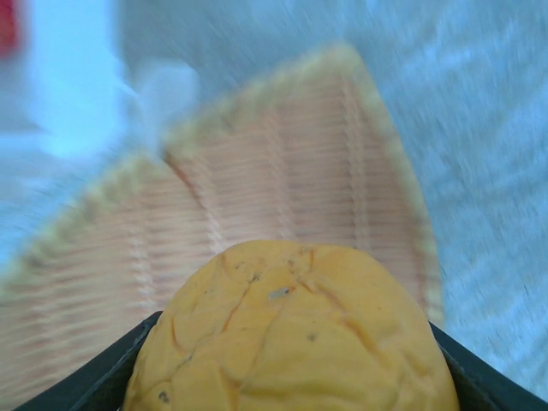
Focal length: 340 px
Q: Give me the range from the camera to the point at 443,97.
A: The distance from the camera to the point at 443,97 is 18.7 cm.
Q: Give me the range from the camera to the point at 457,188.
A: The distance from the camera to the point at 457,188 is 19.0 cm.
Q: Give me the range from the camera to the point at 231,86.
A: The distance from the camera to the point at 231,86 is 18.7 cm.
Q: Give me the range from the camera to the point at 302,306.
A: The distance from the camera to the point at 302,306 is 7.0 cm.
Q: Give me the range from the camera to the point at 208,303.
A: The distance from the camera to the point at 208,303 is 7.4 cm.
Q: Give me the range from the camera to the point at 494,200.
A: The distance from the camera to the point at 494,200 is 19.0 cm.
